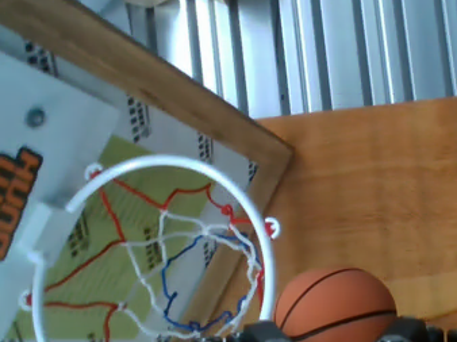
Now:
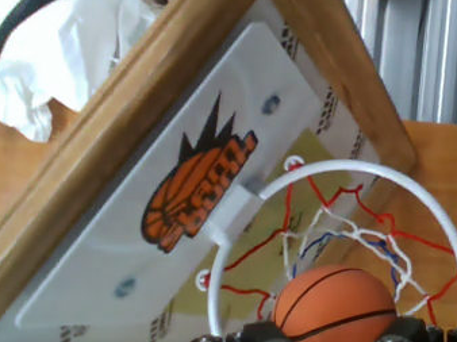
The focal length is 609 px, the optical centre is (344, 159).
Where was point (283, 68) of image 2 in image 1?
[32, 80]
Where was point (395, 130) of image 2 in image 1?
[242, 125]
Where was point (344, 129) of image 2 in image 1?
[172, 132]
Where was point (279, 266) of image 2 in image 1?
[131, 276]
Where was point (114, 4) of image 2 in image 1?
out of view
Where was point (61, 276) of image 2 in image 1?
out of view
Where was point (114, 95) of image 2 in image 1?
out of view
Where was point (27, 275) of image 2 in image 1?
out of view
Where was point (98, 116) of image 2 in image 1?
out of view
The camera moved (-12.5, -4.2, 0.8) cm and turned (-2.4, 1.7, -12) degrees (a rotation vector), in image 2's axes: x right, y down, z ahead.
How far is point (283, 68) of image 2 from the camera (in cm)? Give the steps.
Match in image 1: (32, 80)
Lens distortion: small
With the camera's turn undone = (32, 80) rotated by (2.4, -1.7, 12) degrees = (33, -14)
Disparity in x = 33 − 283 = -250 px
Pixels from centre = 33 − 344 = -311 px
Depth = (focal length × move right − pixels from centre × move ahead) ÷ disparity = (609 × (-12.5) − (-311) × 0.8) ÷ (-250) = (-7612.5 − (-248.8)) ÷ (-250) = -7363.7 ÷ (-250) = 29.5 cm
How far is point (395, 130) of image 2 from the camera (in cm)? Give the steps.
Match in image 1: (242, 125)
Lens distortion: small
With the camera's turn undone = (242, 125) rotated by (2.4, -1.7, 12) degrees = (235, 77)
Disparity in x = 235 − 395 = -160 px
Pixels from centre = 235 − 344 = -109 px
Depth = (focal length × move right − pixels from centre × move ahead) ÷ disparity = (609 × (-12.5) − (-109) × 0.8) ÷ (-160) = (-7612.5 − (-87.2)) ÷ (-160) = -7525.3 ÷ (-160) = 47.0 cm
